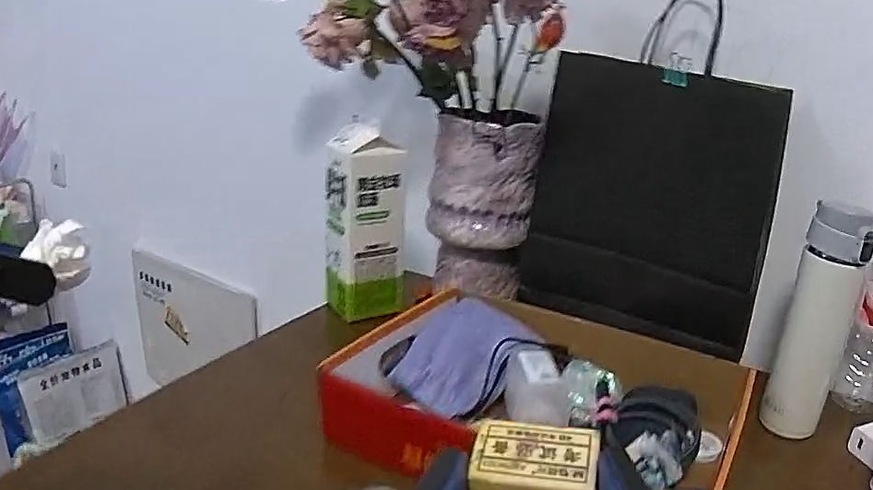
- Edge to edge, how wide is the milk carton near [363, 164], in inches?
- 3.5 in
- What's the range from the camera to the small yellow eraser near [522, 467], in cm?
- 14.2 cm
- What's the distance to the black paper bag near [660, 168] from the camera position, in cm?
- 67.0 cm
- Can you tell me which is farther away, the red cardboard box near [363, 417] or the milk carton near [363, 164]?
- the milk carton
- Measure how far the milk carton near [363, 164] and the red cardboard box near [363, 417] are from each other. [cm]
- 30.7 cm
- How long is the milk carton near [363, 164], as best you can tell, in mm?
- 225 mm
